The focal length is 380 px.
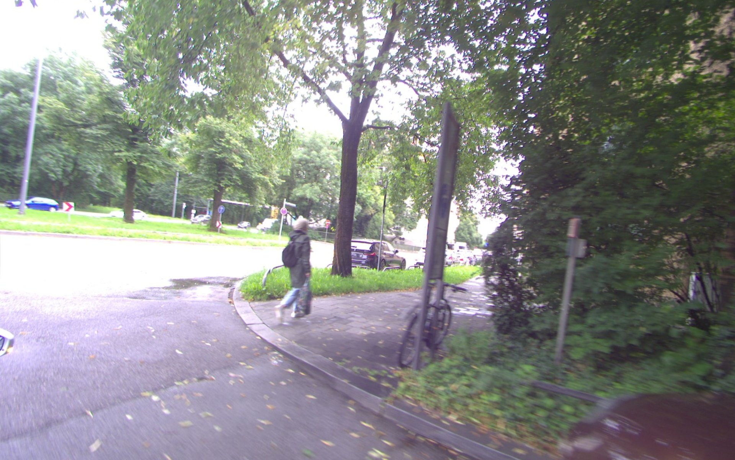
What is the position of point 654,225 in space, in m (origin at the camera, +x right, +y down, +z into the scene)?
(3.16, -0.15, 4.18)

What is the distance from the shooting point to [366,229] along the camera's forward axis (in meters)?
60.2

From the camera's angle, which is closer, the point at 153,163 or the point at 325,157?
the point at 153,163

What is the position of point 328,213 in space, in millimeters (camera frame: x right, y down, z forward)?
(-5318, -3426, 49708)

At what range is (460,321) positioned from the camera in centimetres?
758

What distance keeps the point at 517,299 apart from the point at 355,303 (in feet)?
11.6

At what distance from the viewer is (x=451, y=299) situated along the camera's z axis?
16.8 feet

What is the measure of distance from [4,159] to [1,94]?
7759 millimetres

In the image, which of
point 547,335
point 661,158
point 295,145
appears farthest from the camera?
point 295,145

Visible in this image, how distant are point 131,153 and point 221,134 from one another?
6.49m

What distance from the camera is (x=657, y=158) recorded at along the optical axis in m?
3.98

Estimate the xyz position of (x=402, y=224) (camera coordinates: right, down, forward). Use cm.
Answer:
(586, -258, 6571)

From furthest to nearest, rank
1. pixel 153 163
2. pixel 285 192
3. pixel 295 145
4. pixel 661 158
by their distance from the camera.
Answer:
pixel 285 192
pixel 153 163
pixel 295 145
pixel 661 158

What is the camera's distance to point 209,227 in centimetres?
3358

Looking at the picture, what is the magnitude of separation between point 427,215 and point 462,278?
4296mm

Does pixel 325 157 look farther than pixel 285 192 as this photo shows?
No

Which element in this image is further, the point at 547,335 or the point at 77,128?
the point at 77,128

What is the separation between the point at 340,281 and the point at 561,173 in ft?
18.8

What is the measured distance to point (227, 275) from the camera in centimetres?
1071

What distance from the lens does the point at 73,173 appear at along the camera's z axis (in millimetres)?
48424

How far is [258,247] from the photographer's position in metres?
21.6

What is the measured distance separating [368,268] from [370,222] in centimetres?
4722

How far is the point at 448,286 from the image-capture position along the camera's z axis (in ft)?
16.5
